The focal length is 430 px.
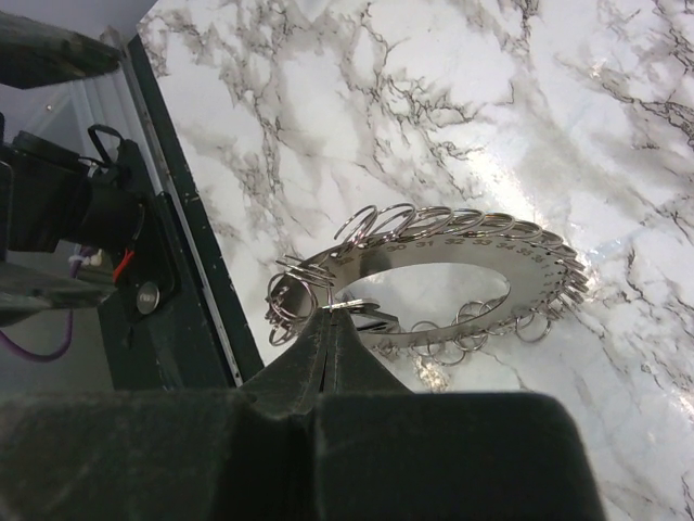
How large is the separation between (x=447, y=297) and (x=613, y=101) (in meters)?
0.151

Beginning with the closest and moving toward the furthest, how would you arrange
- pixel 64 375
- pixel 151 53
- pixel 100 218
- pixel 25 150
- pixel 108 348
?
1. pixel 25 150
2. pixel 100 218
3. pixel 108 348
4. pixel 64 375
5. pixel 151 53

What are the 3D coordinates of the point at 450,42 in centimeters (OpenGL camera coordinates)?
(7.3, 15.9, -30.5)

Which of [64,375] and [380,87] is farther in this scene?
[64,375]

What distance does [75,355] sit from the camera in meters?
0.436

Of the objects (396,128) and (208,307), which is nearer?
(396,128)

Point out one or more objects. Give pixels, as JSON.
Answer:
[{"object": "hoop", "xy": [457, 248]}]

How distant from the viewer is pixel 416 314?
0.278 metres

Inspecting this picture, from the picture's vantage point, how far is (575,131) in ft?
0.833

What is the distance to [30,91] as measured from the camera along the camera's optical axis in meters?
0.559

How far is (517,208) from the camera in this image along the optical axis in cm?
26.1

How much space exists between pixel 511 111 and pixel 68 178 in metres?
0.332

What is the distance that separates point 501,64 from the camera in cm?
28.4

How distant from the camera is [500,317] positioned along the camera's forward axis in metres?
0.234

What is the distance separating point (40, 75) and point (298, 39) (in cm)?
29.0

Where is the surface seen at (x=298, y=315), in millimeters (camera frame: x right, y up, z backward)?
(-21, -21, -171)

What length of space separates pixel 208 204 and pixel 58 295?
0.294m

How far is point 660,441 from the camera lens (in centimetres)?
20.6
